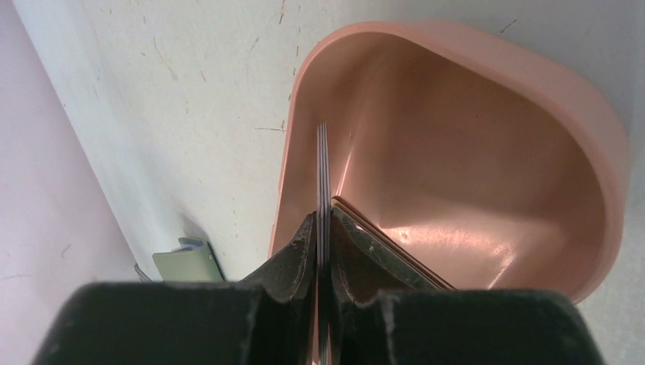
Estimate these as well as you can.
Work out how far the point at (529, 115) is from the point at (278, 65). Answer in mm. Roughly 126 mm
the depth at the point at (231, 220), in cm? Roughly 30.7 cm
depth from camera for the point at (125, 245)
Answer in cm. Roughly 86.3 cm
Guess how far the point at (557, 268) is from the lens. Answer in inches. Roughly 4.0 in
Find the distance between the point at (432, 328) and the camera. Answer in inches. Roughly 1.2 in
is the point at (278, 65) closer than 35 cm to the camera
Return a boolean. True
